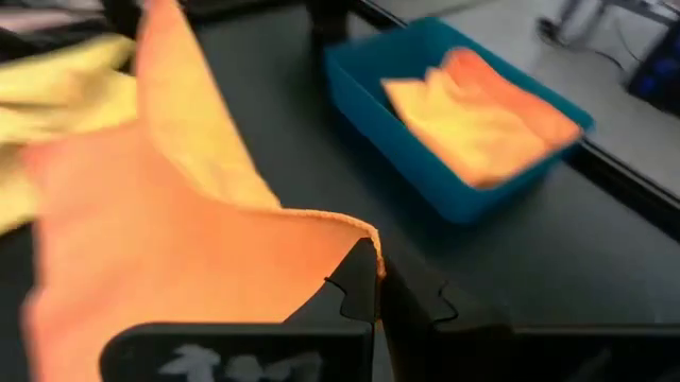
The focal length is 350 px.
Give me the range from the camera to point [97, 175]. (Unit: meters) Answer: 0.343 m
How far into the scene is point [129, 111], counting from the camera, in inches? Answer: 15.8 in
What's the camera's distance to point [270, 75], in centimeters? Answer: 47.8 cm
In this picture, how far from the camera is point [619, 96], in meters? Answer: 1.945 m
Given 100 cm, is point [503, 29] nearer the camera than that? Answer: No
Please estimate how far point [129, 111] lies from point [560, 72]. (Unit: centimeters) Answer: 238.1 cm
